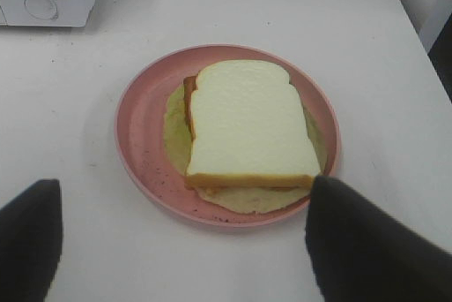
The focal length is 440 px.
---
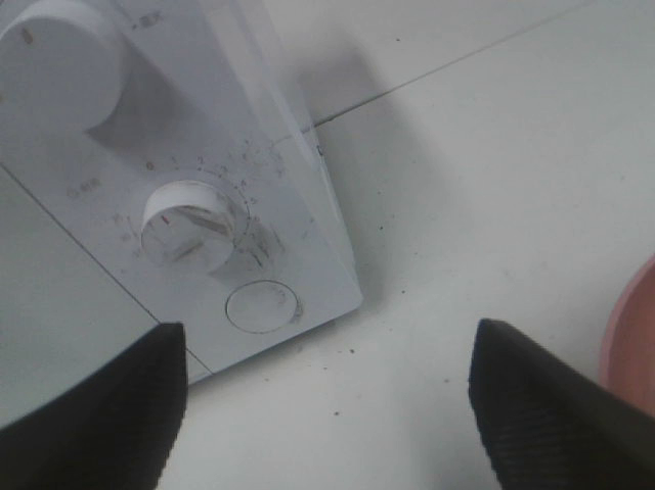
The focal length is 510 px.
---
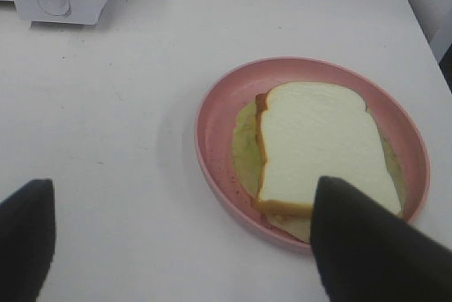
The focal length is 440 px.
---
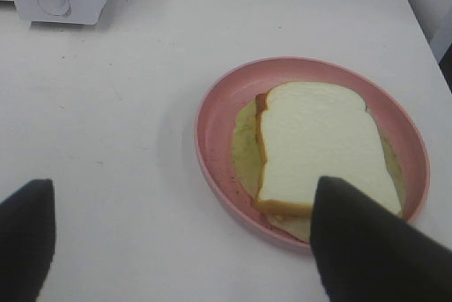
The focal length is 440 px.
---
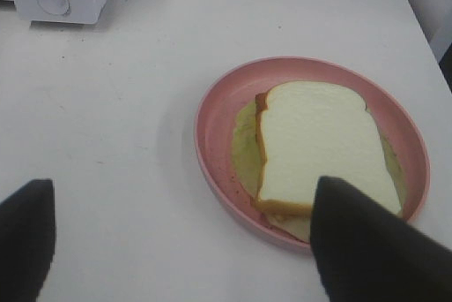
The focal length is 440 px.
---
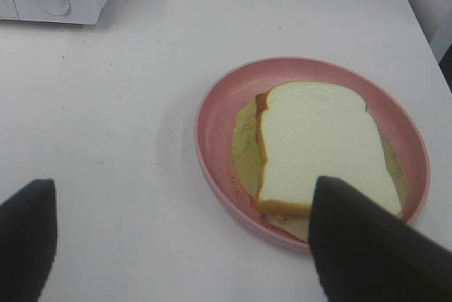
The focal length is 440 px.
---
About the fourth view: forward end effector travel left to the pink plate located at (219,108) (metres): 0.311
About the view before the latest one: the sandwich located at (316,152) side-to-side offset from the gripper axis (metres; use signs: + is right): 0.116
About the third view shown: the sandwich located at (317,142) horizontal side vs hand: right
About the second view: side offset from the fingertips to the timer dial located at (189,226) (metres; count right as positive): -0.052
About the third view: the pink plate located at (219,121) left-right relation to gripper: right
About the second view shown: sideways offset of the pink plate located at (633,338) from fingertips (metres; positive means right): 0.116
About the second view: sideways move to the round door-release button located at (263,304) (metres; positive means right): -0.029
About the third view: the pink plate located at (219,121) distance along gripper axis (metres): 0.300
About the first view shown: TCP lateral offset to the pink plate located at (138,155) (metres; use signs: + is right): -0.037
